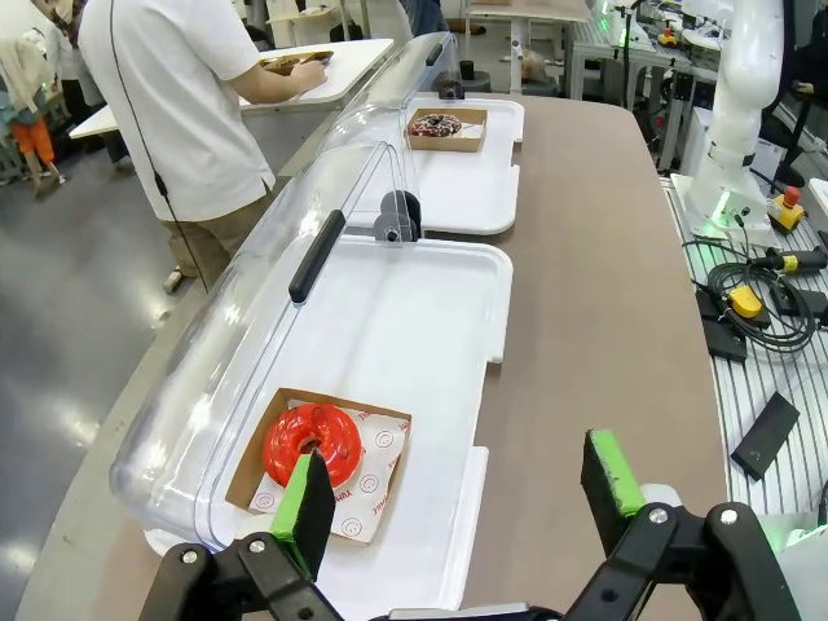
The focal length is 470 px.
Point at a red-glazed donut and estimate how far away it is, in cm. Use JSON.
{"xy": [320, 426], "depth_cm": 41.8}
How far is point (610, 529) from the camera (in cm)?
10.4
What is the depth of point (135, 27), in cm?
61.5
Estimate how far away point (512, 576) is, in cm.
34.9
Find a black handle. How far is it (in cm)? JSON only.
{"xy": [308, 271], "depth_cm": 34.9}
